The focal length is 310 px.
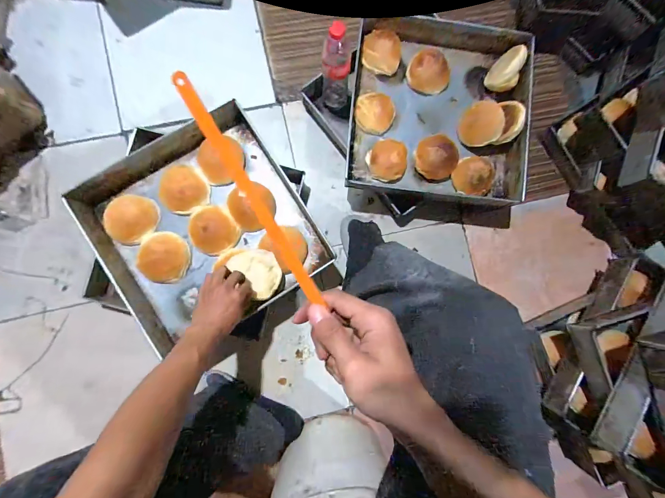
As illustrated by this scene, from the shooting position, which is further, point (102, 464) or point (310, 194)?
point (310, 194)

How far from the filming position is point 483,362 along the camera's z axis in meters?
0.31

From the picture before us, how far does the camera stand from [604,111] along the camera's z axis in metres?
0.74

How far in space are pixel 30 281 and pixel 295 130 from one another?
768 millimetres

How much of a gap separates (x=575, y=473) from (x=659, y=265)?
0.67 m

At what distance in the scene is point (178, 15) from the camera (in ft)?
2.67

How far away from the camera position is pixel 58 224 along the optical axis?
2.536 ft

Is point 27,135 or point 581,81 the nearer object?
point 27,135

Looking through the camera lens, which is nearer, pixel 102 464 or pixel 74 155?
pixel 102 464

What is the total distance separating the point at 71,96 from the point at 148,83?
7.28 inches

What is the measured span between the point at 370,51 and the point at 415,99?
6.28 inches

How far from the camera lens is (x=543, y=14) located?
0.88 metres

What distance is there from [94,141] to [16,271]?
0.38 m

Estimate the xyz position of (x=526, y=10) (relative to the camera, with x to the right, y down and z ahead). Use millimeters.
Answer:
(569, -701, 899)

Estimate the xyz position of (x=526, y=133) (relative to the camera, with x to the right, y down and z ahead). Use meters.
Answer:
(0.459, -0.274, 0.724)

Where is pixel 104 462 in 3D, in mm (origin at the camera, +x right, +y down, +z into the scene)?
(-216, 202, 290)

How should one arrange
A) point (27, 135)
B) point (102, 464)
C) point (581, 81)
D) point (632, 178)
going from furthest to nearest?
point (581, 81) > point (27, 135) > point (632, 178) > point (102, 464)

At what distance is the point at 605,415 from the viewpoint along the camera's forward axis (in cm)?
61.6

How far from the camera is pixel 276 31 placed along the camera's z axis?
0.80 meters

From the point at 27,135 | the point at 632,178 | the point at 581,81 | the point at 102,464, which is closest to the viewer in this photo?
the point at 102,464

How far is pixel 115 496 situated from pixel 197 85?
38.76 inches

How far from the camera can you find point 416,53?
2.514 ft

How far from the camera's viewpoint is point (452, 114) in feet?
2.60
